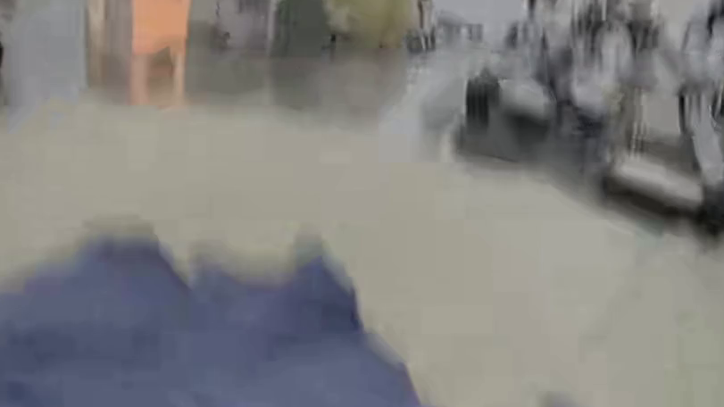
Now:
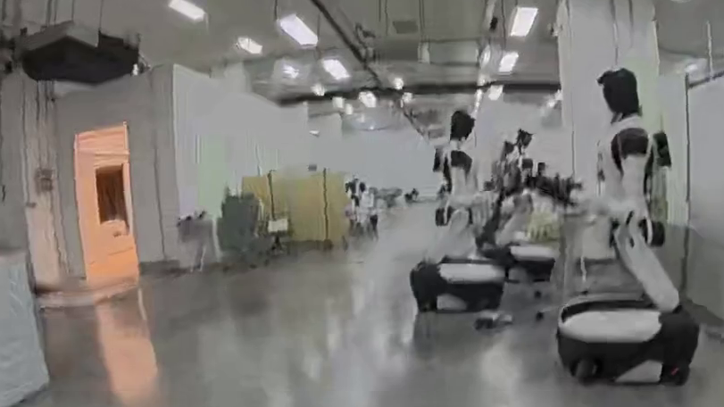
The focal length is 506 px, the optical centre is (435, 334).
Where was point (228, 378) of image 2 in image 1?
hidden
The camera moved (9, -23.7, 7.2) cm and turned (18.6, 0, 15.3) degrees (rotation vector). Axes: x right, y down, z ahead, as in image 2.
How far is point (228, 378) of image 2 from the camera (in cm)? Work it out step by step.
Same point in image 1: hidden, so can't triangulate
Depth ≈ 276.7 cm
